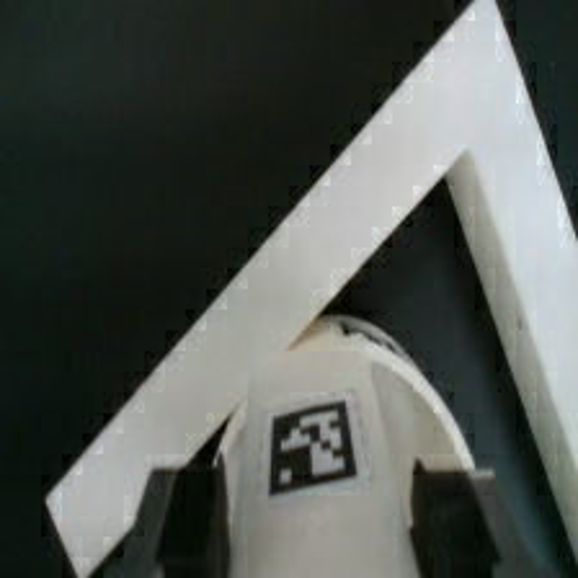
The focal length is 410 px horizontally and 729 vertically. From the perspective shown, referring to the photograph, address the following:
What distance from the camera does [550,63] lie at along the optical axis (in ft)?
0.506

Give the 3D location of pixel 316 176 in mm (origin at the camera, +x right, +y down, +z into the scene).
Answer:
(9, -24, 158)

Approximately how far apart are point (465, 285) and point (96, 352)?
14.7cm

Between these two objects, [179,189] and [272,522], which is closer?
[272,522]

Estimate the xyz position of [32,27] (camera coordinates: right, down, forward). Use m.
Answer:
(-0.101, -0.056, 0.158)

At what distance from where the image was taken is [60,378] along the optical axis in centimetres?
16.6

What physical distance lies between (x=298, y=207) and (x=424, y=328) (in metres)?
0.064

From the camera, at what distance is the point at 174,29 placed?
157 mm

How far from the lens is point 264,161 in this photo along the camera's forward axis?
159 mm

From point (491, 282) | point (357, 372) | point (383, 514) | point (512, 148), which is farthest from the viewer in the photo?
point (491, 282)

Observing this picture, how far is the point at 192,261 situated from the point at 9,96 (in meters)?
0.080

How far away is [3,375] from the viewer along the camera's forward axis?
0.167 m

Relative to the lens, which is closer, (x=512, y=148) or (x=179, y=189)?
(x=512, y=148)

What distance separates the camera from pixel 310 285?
13.1 cm

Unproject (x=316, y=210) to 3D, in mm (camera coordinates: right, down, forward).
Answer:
(7, -13, 130)

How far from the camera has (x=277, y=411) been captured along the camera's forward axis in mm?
99

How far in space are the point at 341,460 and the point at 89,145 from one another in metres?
0.127

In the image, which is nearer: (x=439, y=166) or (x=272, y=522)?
(x=272, y=522)

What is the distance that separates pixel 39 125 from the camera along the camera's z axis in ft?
0.526

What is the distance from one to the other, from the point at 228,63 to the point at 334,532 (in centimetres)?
10.9

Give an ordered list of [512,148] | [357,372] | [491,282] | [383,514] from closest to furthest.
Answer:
[383,514]
[357,372]
[512,148]
[491,282]

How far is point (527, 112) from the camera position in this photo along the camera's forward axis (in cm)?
12.7

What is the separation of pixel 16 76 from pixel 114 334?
68mm
